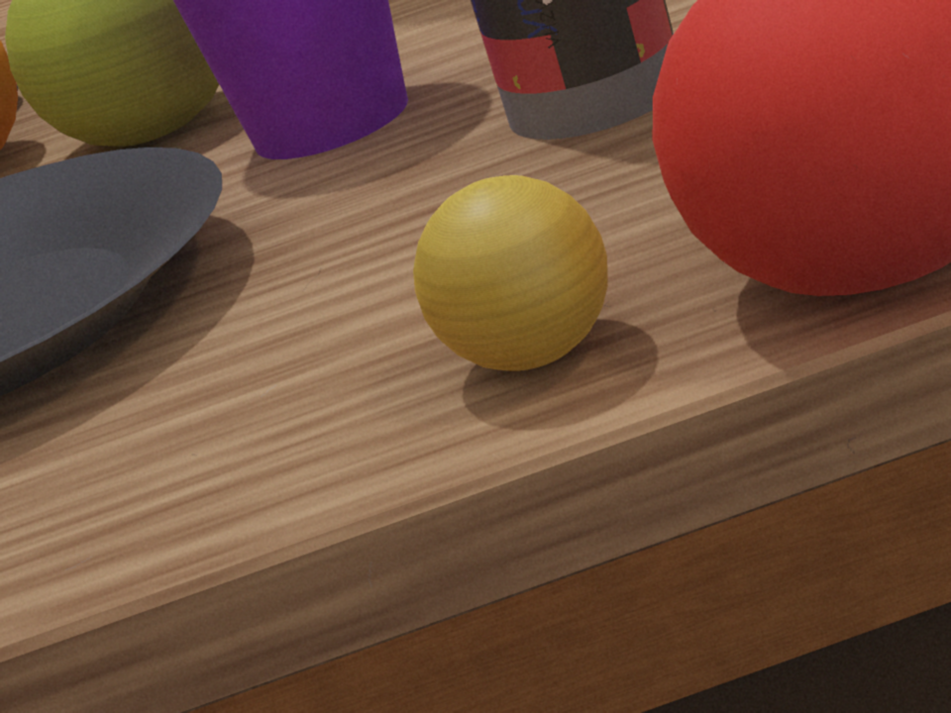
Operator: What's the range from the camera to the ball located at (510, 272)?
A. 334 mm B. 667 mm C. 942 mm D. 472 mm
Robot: A
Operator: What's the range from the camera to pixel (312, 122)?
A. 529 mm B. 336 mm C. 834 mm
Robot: A
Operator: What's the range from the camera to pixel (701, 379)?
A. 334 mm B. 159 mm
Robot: A
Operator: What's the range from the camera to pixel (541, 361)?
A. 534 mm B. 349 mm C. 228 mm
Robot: B
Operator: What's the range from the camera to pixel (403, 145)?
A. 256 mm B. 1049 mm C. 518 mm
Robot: C
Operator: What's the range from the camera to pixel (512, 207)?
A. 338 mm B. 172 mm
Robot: A
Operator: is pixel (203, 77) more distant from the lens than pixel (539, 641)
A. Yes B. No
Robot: B
